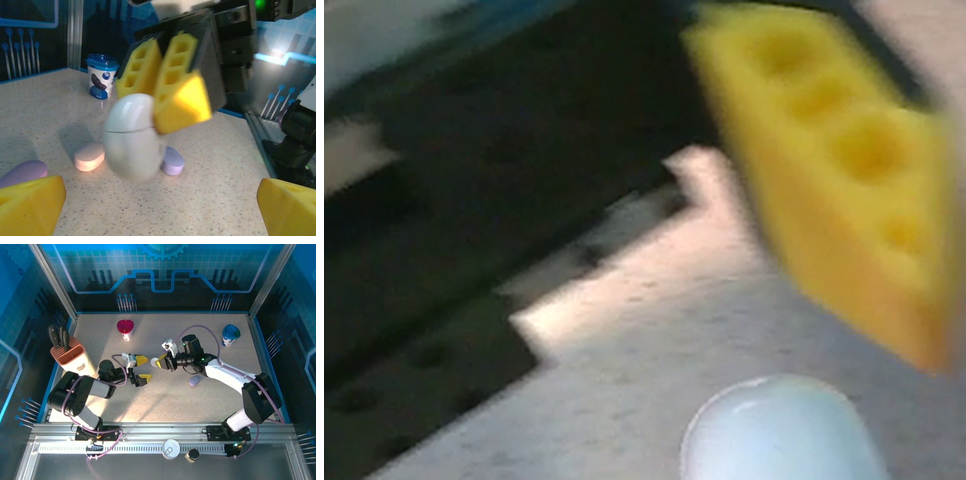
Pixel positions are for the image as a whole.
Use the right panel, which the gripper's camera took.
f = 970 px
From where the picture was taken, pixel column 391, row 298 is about 7.1 in away.
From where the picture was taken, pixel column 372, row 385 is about 7.2 in away.
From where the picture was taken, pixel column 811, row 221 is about 5.9 in away.
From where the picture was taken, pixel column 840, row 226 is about 5.5 in away.
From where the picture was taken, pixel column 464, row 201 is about 7.0 in away.
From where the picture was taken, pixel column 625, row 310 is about 15.7 in away.
